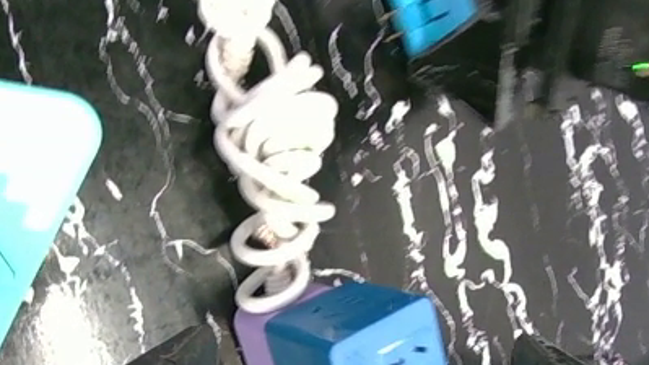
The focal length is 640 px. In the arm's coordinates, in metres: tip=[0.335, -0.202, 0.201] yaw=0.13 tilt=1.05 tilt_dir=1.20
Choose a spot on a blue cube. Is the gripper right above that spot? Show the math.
Blue cube: at (358, 351)
Going straight down, the gripper lands at: (106, 300)
Offset right in the image ≈ 0.074 m
Offset up in the image ≈ -0.018 m
Image right, in the arm's axes = (cos(yaw), sin(yaw)) = (cos(0.13), sin(0.13)) = (0.992, 0.130)
Image up, in the arm's axes = (-sin(yaw), cos(yaw)) = (-0.130, 0.992)
Move = offset right × image right + offset up × image up = 0.074 × (0.992, 0.130) + (-0.018) × (-0.130, 0.992) = (0.076, -0.008) m
New position = tip + move = (0.335, -0.202) + (0.076, -0.008) = (0.411, -0.210) m
Distance to move = √(0.076² + (-0.008)²) = 0.076 m
Lined up (within 0.02 m)? 0.076 ≥ 0.02, so no
